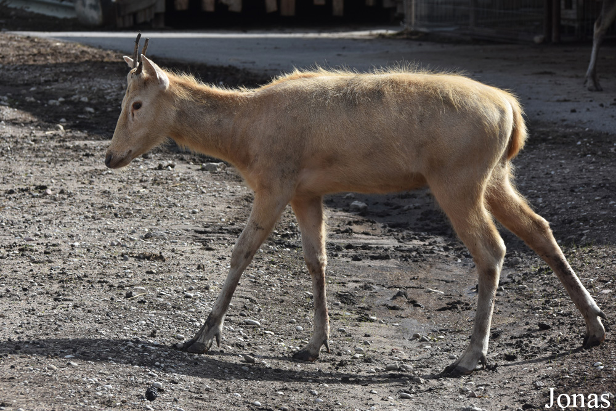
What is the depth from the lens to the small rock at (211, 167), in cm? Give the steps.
Edge pixels: (200, 167), (224, 167)
True span across the view ≈ 30.4 cm
Apparent span = 224 − 200 = 24 px
Focal length ≈ 1450 px
Distance = focal length × true span ÷ apparent span = 1450 × 30.4 ÷ 24 = 1836.7 cm
